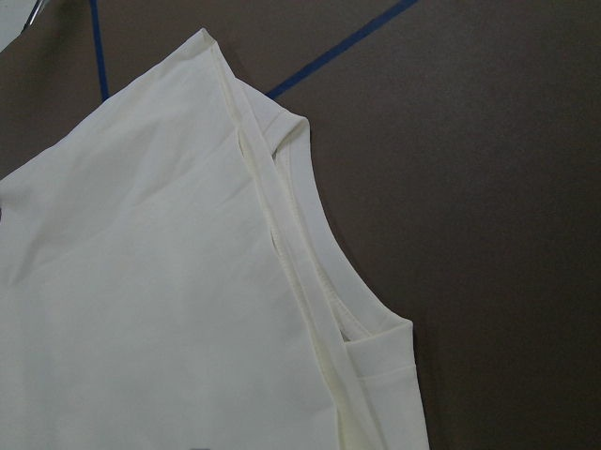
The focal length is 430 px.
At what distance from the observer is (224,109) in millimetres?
370

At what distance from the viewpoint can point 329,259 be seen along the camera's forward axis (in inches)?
10.86

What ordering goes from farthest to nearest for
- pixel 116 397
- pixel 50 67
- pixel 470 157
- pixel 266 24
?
pixel 50 67
pixel 266 24
pixel 116 397
pixel 470 157

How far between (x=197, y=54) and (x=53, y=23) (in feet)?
1.054

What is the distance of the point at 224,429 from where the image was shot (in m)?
0.266

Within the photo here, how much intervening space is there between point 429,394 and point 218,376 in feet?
0.438

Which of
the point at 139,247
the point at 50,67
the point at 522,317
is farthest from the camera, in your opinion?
the point at 50,67

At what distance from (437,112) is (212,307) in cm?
19.8

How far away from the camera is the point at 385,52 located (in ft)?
1.028

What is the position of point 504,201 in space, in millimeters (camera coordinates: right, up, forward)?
(112, 12, 239)

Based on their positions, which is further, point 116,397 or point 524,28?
point 116,397

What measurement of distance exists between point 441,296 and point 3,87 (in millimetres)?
645

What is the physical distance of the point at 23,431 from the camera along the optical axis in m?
0.341

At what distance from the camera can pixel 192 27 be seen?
1.431 feet

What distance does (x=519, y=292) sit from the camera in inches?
8.67

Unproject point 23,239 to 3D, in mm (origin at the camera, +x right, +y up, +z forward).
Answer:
(-282, -16, 440)

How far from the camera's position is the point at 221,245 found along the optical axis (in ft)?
1.042

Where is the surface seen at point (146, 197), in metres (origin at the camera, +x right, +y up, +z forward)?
(-0.134, 0.023, 0.375)

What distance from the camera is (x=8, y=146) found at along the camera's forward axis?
0.527 m

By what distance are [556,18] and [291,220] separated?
20.6 centimetres

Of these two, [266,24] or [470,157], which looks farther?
[266,24]

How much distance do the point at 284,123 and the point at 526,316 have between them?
0.209 metres

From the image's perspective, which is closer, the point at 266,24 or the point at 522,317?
the point at 522,317
